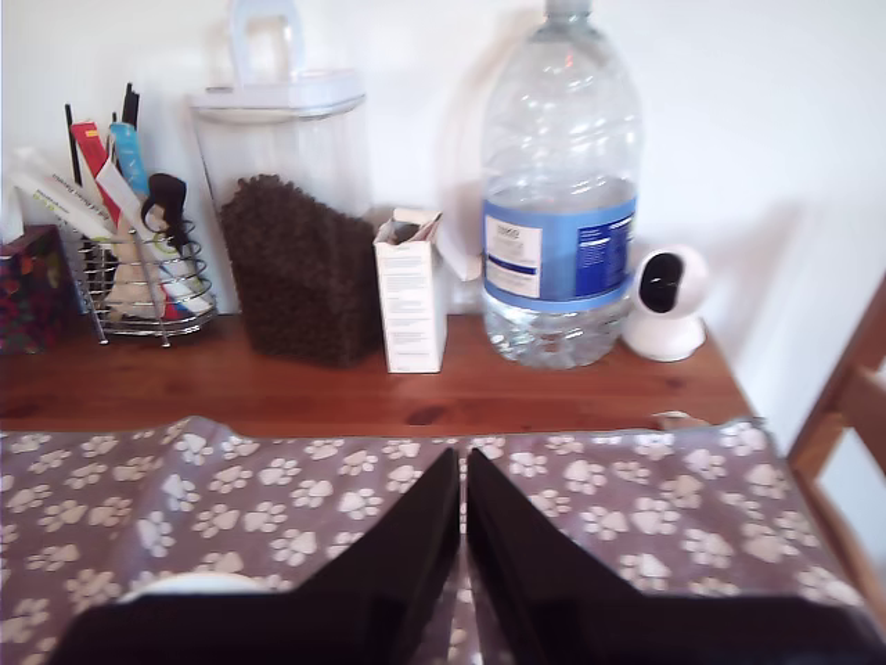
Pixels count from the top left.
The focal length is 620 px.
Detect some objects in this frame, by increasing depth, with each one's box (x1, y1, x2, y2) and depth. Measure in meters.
1. white plate: [120, 572, 270, 603], 0.313 m
2. paw print tablecloth: [0, 417, 860, 665], 0.483 m
3. large plastic water bottle: [483, 0, 641, 369], 0.547 m
4. clear pet food container: [190, 0, 370, 216], 0.584 m
5. wooden chair: [788, 278, 886, 629], 0.596 m
6. white cardboard box: [375, 209, 447, 373], 0.612 m
7. blue tube: [109, 122, 150, 197], 0.625 m
8. white security camera: [623, 245, 709, 362], 0.627 m
9. black brush: [122, 83, 140, 129], 0.635 m
10. metal wire basket: [64, 222, 217, 346], 0.716 m
11. dark patterned box: [0, 226, 76, 355], 0.731 m

